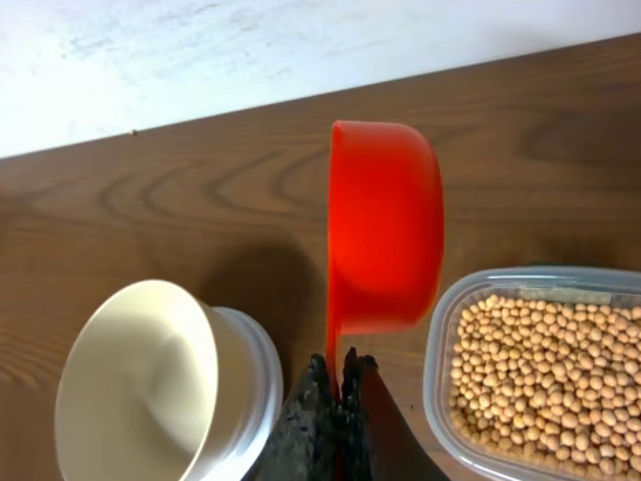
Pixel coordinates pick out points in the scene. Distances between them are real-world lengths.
Input: How far are point <491, 226> and point <104, 365> from each other? Reply in plain English.
Output: They're about 348 millimeters apart.
Input: How far is point <448, 181> away from point <400, 143>? Reply in plain English.
Output: ~293 millimeters
Input: camera distance: point <74, 277> less than point <637, 99>?
Output: no
